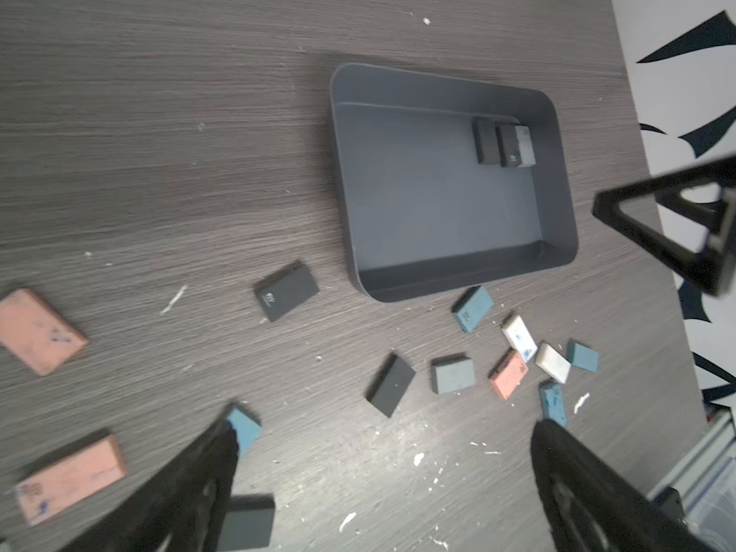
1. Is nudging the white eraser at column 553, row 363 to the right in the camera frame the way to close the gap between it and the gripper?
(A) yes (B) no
B
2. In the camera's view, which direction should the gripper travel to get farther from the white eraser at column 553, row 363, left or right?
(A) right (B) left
B
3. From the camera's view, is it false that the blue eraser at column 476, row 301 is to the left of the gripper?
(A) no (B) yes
B
